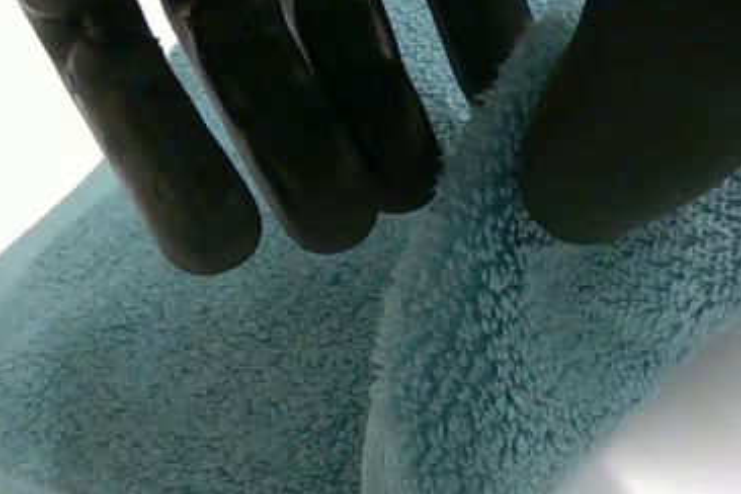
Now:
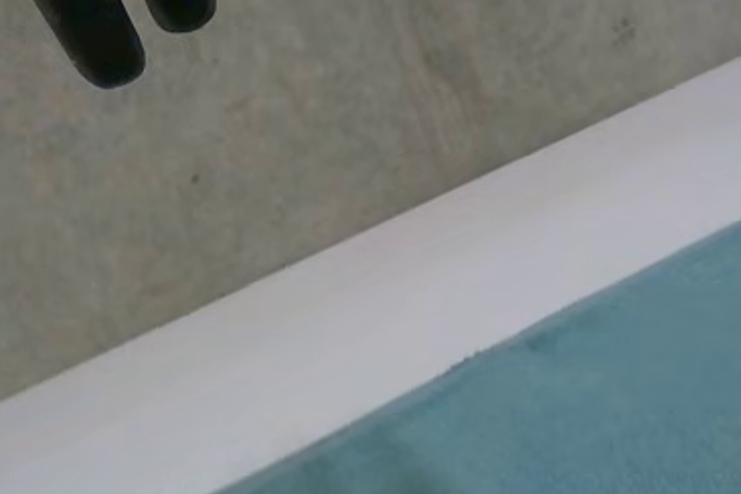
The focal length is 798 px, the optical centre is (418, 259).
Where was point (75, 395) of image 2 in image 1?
out of view
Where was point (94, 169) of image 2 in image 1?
out of view
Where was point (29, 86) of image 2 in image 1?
out of view
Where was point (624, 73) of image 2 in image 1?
out of view
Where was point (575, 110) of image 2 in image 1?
out of view
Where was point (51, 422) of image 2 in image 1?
out of view
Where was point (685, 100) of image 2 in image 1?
out of view
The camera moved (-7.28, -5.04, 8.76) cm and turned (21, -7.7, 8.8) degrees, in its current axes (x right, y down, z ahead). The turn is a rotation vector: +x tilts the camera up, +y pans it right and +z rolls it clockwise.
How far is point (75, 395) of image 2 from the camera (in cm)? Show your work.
In image 1: out of view, so can't triangulate
Depth by eye ≈ 57.7 cm
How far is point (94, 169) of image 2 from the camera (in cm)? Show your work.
In image 1: out of view, so can't triangulate
Depth by eye ≈ 61.7 cm
